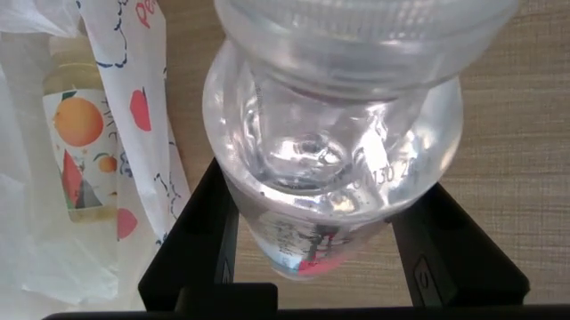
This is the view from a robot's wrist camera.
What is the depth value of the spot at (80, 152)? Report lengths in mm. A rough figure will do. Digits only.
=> 264
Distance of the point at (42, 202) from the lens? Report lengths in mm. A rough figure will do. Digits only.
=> 277
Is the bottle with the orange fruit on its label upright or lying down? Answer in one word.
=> Lying
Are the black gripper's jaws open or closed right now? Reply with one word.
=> Open
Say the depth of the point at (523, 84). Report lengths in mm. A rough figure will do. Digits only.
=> 214
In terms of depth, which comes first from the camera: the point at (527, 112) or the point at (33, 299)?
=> point at (527, 112)
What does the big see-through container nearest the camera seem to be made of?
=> It seems to be made of clear plastic.
